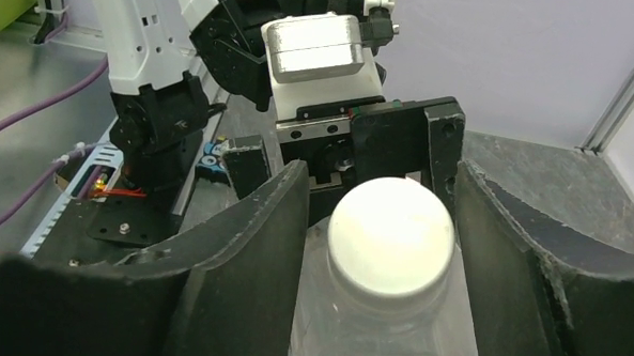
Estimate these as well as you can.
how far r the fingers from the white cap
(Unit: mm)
~23 mm.
